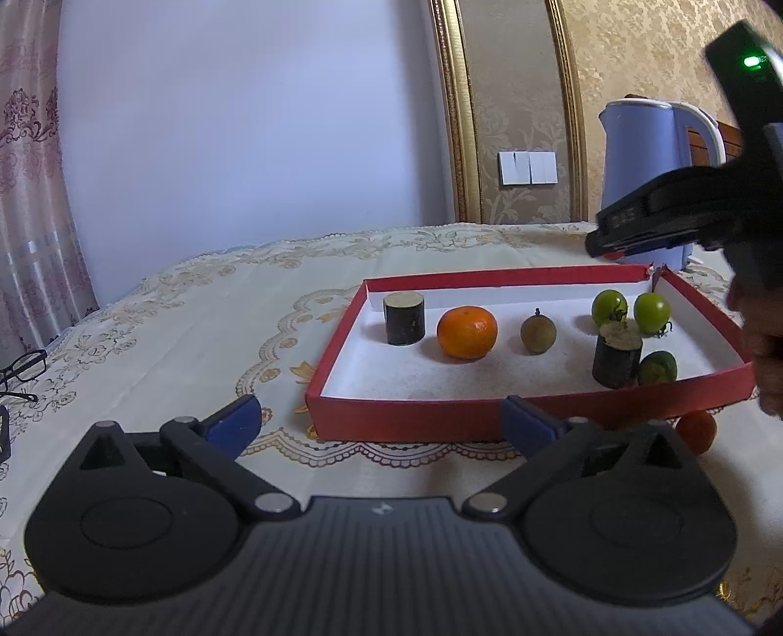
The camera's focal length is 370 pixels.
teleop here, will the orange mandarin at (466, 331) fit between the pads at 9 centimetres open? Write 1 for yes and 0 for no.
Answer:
1
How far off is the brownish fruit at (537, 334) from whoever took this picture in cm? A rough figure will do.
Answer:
25
